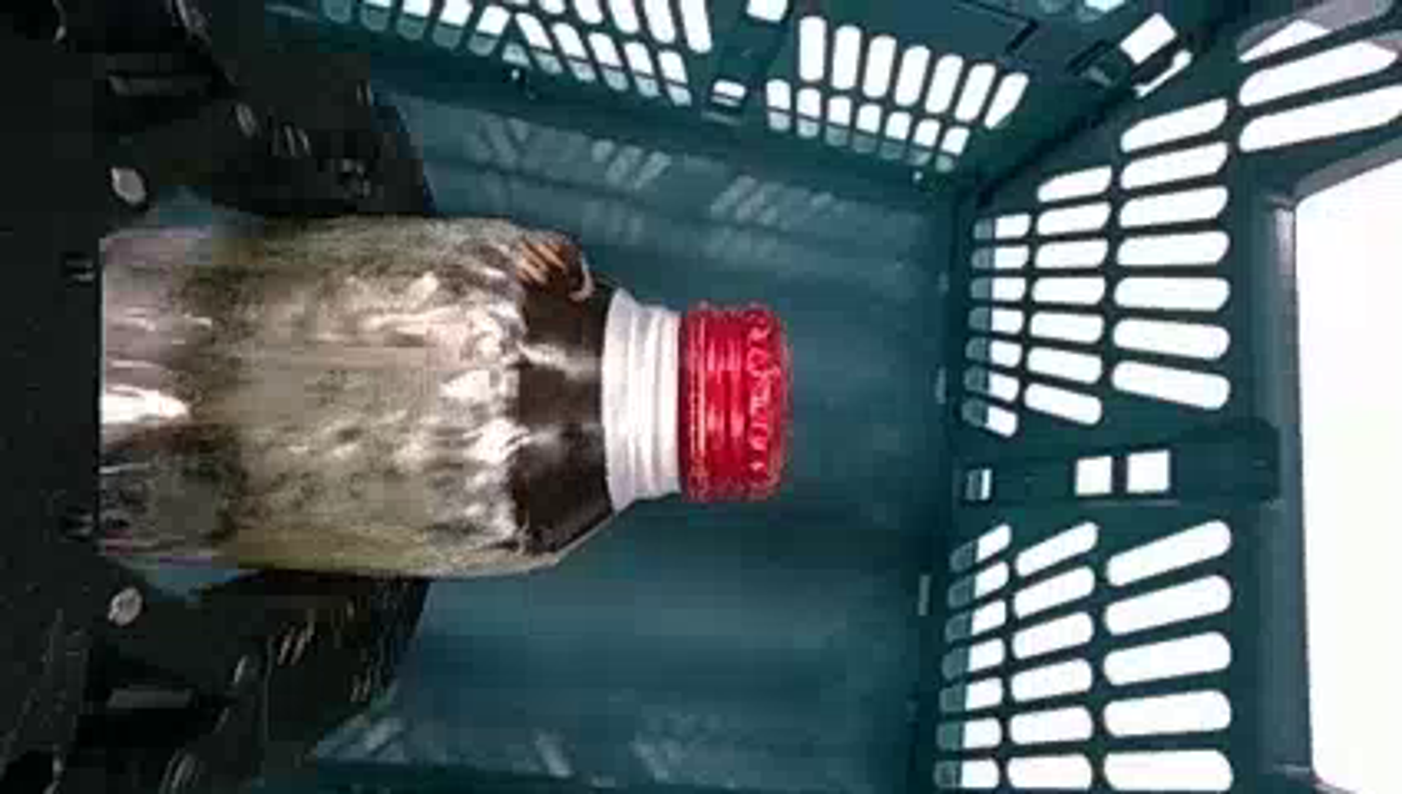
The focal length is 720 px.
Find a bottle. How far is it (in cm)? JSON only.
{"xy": [365, 398], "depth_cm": 12.3}
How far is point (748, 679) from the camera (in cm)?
29.0
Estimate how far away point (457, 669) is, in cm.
27.0
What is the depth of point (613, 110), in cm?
31.2
